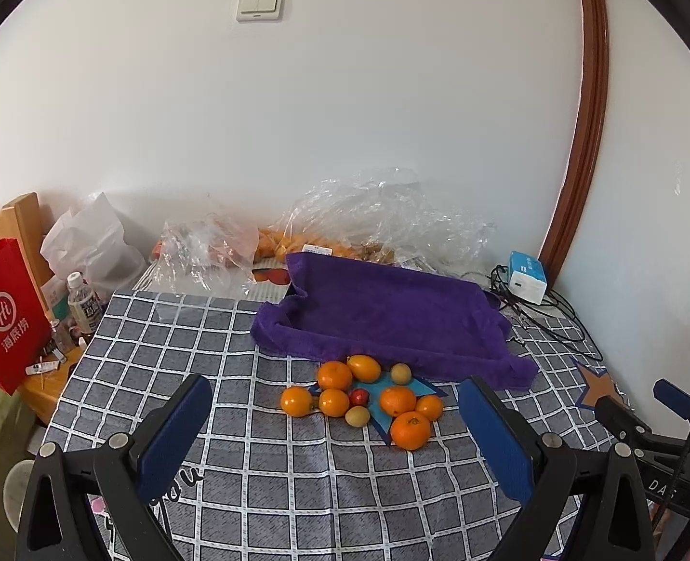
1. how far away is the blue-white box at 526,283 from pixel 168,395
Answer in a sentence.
Pixel 168,395 and the blue-white box at 526,283 sit about 26.4 inches from each other.
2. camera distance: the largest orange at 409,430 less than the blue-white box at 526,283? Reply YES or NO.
YES.
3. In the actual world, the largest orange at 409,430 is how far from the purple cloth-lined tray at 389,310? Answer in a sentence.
The direct distance between the largest orange at 409,430 and the purple cloth-lined tray at 389,310 works out to 9.0 inches.
